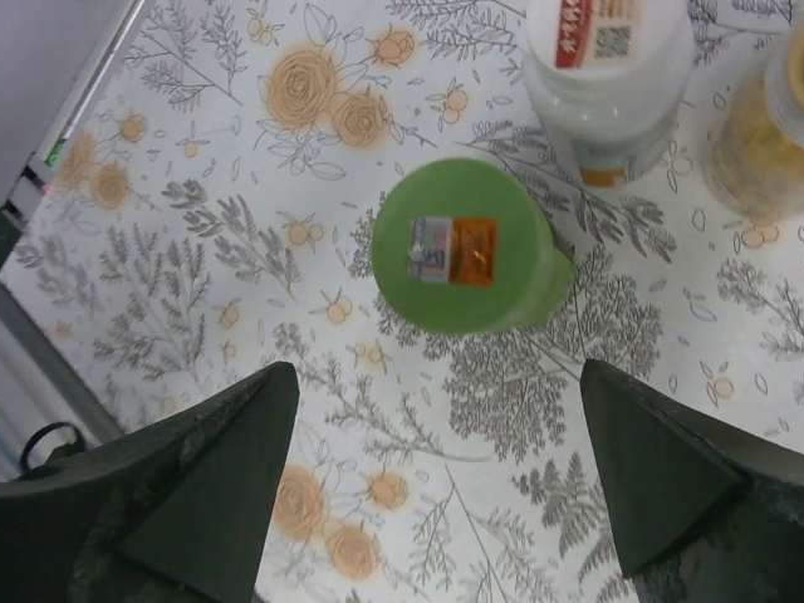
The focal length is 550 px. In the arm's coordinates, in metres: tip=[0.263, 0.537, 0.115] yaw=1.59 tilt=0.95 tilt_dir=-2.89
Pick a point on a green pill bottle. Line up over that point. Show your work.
Green pill bottle: pixel (474, 273)
Spot straight below the gripper: (513, 356)
Offset right in the picture: about 0.011 m, ignoring height (the point only appears left of the landing spot because of the viewpoint)
Offset up in the picture: about 0.027 m
Picture right, in the arm's axes = (cos(yaw), sin(yaw)) = (cos(1.59), sin(1.59)) = (-0.019, 1.000)
Picture up, in the arm's axes = (-sin(yaw), cos(yaw)) = (-1.000, -0.019)
Move = offset right * picture right + offset up * picture up = 0.011 * (-0.019, 1.000) + 0.027 * (-1.000, -0.019) = (-0.027, 0.010) m
Target = tip + move = (0.263, 0.537) + (-0.027, 0.010) = (0.236, 0.547) m
Length of the move = sqrt((-0.027)^2 + 0.010^2) = 0.029 m
Lined up to begin with (within 0.02 m)? 0.029 >= 0.02, so no
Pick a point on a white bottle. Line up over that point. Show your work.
White bottle: pixel (603, 101)
Spot straight below the gripper: (513, 356)
Offset right in the picture: about 0.045 m
Offset up in the picture: about 0.074 m
Picture right, in the arm's axes = (cos(yaw), sin(yaw)) = (cos(1.59), sin(1.59)) = (-0.019, 1.000)
Picture up, in the arm's axes = (-sin(yaw), cos(yaw)) = (-1.000, -0.019)
Move = offset right * picture right + offset up * picture up = 0.045 * (-0.019, 1.000) + 0.074 * (-1.000, -0.019) = (-0.075, 0.044) m
Target = tip + move = (0.263, 0.537) + (-0.075, 0.044) = (0.188, 0.581) m
Length of the move = sqrt((-0.075)^2 + 0.044^2) = 0.087 m
Lined up to begin with (within 0.02 m)? 0.087 >= 0.02, so no
